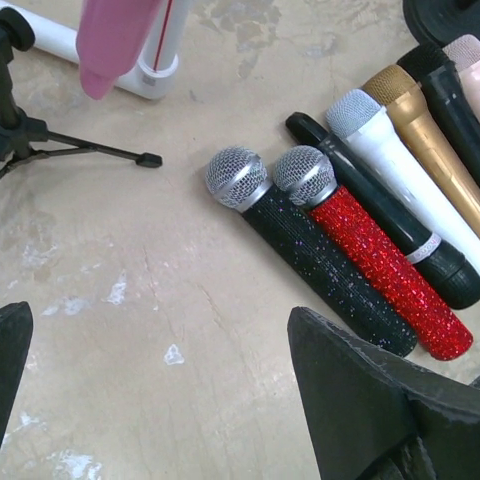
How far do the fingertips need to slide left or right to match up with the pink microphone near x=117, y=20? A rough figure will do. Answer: left 2 cm
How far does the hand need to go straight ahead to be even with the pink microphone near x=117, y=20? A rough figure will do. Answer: about 12 cm
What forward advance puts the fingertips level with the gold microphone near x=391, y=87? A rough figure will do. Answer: about 29 cm
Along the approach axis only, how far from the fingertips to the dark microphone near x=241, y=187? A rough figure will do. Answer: about 18 cm
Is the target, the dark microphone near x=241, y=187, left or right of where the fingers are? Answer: right
